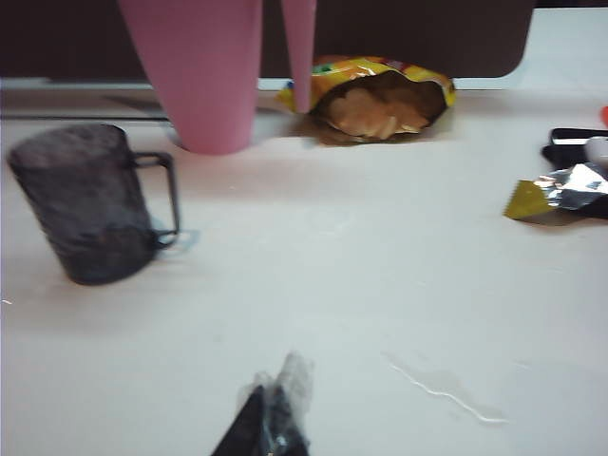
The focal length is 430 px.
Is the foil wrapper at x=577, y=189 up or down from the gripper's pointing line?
The gripper should go down.

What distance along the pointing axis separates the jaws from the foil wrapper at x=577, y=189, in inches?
Around 10.5 in to go.

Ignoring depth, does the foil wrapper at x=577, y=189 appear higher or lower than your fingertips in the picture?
The foil wrapper at x=577, y=189 is higher in the picture.

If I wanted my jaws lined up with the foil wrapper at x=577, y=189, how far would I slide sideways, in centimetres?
Probably 22.7 cm right.

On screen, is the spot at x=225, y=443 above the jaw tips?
No.

